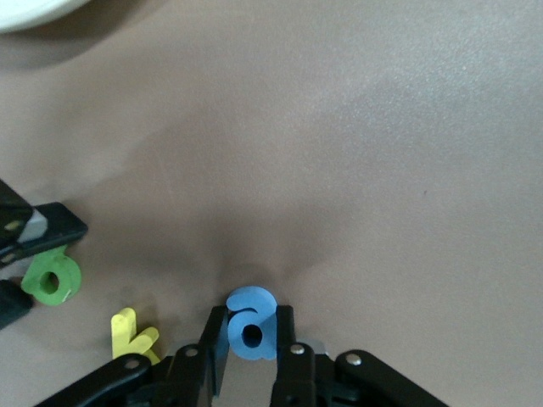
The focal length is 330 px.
[request] yellow letter visible?
[reply] yep
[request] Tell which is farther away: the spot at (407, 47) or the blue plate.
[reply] The camera can't see the blue plate from here.
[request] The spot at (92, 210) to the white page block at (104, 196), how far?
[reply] I don't see any white page block in this image.
[request] The spot at (312, 147) or the spot at (51, 356), which one's closer?
[reply] the spot at (312, 147)
